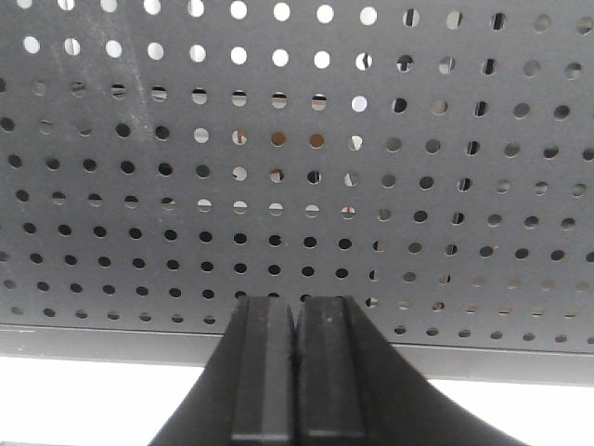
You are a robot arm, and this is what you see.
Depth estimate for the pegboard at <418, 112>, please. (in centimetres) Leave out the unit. 18.4
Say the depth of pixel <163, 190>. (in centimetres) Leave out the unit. 20.0
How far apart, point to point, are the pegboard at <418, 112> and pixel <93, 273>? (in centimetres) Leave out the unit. 16.4
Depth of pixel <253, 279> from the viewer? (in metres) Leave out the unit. 0.217
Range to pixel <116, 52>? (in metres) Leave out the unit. 0.179
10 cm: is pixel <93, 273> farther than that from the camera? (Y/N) Y.
